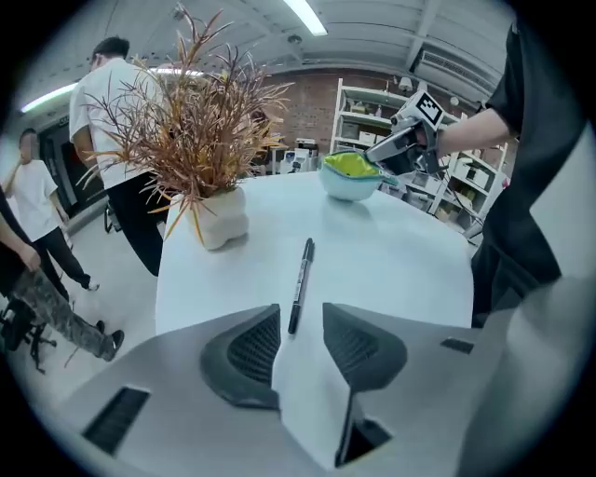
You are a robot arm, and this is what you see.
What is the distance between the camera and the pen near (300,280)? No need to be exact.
~164 millimeters.
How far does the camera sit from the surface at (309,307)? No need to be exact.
~140 millimeters.
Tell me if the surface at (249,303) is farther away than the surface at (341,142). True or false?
False.
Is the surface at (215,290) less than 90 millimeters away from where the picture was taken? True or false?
False.
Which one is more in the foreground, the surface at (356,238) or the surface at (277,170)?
The surface at (356,238).
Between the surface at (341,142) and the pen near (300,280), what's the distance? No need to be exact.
~2574 millimeters.
